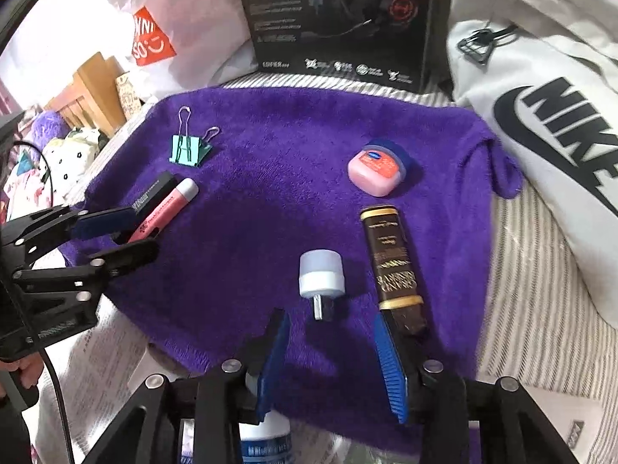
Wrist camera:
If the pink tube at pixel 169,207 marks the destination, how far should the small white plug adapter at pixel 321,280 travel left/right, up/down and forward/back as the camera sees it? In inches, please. left 4.7 / up 1.9 / forward 1.9
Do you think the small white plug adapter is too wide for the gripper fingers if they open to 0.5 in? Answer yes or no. Yes.
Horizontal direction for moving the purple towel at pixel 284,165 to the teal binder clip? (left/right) left
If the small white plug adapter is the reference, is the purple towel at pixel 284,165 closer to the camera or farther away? farther
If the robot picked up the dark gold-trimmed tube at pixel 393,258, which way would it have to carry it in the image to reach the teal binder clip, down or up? up
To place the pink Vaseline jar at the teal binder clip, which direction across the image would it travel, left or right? left
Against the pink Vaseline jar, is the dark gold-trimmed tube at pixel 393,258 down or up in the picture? down
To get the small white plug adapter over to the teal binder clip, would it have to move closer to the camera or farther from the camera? farther
